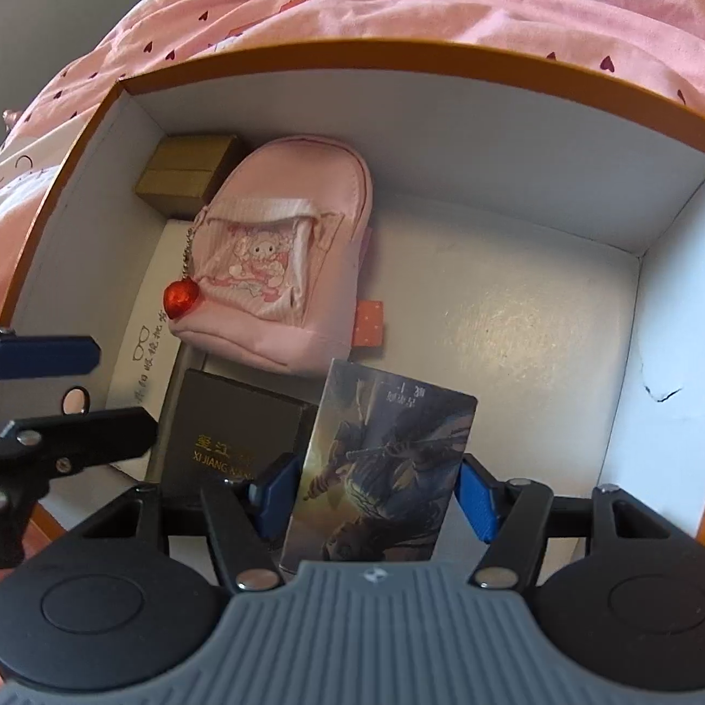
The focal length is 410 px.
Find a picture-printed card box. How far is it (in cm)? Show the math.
Location: (385, 461)
Edge pixels: (304, 463), (449, 503)
Size in pixels = √((449 - 304)² + (503 - 463)²) = 150 px
True size ≈ 5.0 cm
Depth = focal length · true size / size in pixels = 410 · 5.0 / 150 = 13.7 cm
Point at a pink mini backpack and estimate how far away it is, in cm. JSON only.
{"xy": [277, 244], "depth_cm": 17.3}
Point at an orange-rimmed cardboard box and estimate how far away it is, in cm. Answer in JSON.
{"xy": [440, 55], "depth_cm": 11.3}
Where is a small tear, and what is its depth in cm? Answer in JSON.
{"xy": [662, 393], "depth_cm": 13.6}
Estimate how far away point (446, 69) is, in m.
0.12
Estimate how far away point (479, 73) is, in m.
0.12
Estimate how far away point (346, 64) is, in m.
0.13
